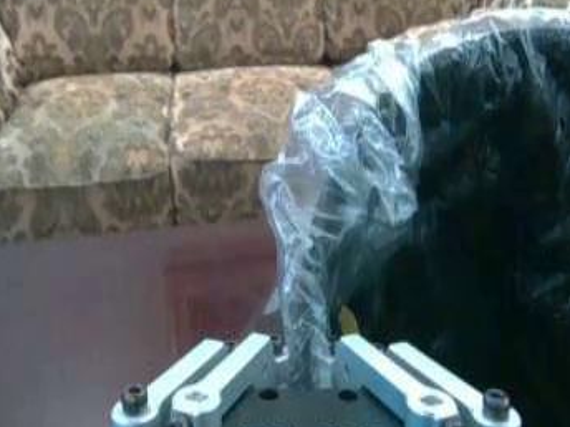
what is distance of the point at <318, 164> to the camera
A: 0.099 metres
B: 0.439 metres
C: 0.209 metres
C
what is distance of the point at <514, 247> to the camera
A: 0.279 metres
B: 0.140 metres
A
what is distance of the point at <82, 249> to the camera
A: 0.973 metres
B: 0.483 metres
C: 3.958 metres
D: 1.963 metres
A
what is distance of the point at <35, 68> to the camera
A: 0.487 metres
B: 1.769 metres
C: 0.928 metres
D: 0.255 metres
B
